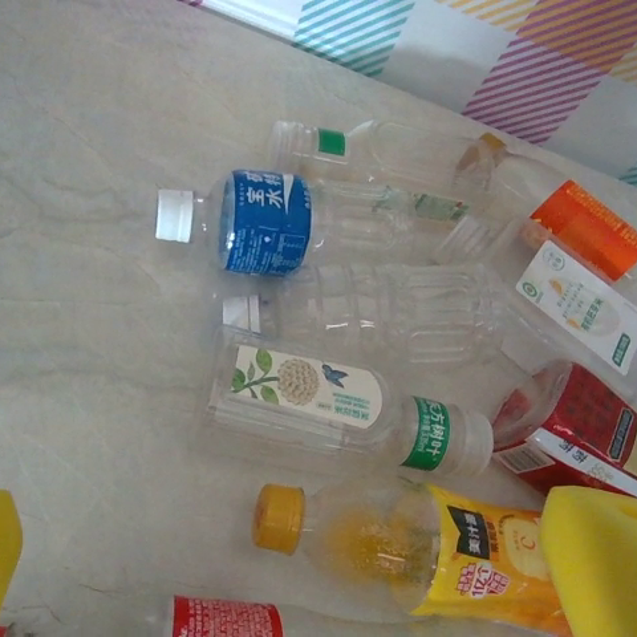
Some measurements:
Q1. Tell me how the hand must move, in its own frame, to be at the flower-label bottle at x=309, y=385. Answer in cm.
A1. right by 1.7 centimetres, down by 7.1 centimetres, forward by 15.1 centimetres

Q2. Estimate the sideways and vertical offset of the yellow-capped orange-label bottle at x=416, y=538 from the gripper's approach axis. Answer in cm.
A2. right by 6.6 centimetres, down by 12.6 centimetres

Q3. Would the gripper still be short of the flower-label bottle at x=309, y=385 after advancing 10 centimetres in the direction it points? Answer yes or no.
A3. yes

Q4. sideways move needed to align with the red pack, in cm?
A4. right by 17.1 centimetres

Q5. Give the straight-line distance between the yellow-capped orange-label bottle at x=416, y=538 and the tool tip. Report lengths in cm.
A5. 17.7 centimetres

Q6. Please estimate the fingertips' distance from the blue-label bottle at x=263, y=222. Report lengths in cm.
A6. 22.6 centimetres

